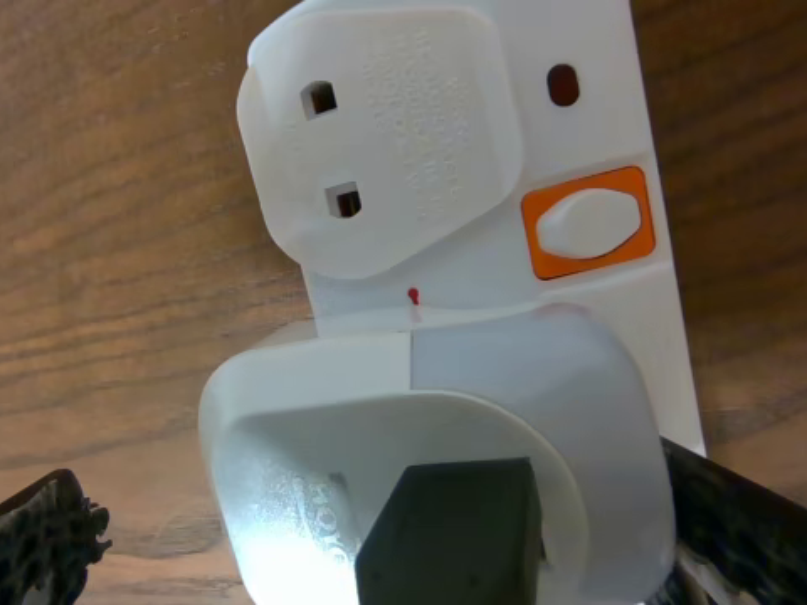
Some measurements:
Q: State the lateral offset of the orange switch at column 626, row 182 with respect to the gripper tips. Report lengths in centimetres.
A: right: 5.0
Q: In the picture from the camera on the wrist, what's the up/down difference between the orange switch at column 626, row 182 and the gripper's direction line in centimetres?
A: up: 5.1
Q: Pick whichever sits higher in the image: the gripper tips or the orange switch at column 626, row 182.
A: the orange switch at column 626, row 182
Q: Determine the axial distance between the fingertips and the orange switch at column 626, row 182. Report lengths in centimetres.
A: 2.1
